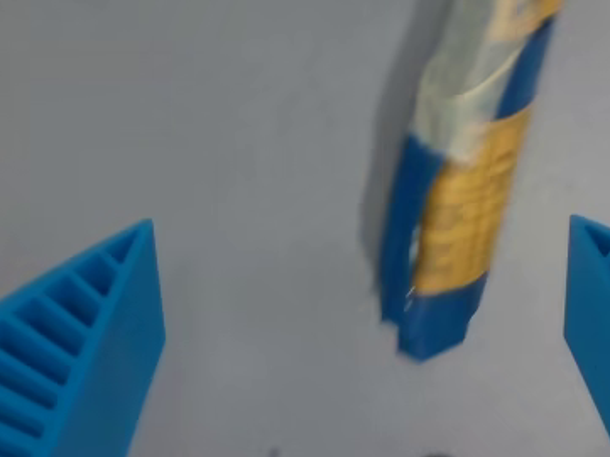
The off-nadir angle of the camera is 22°.
